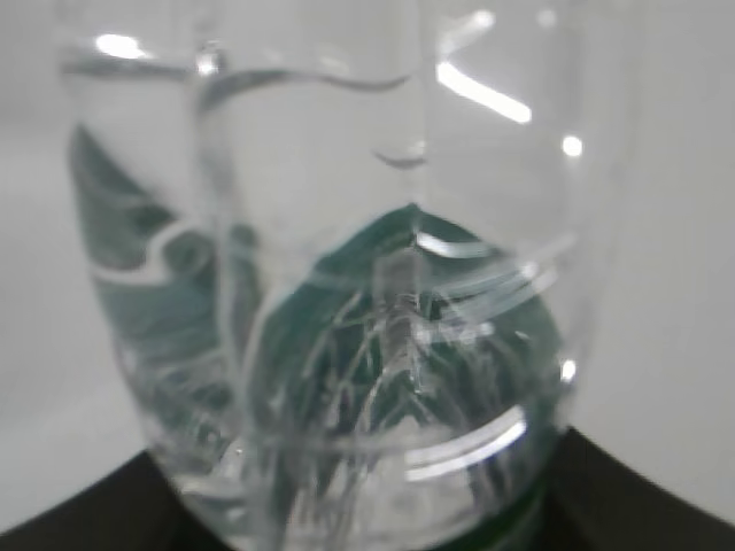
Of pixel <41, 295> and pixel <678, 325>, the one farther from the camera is pixel <678, 325>.
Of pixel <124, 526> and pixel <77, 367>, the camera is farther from pixel <77, 367>.
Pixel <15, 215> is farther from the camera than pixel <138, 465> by 135 mm.
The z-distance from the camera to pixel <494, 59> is 342 mm.
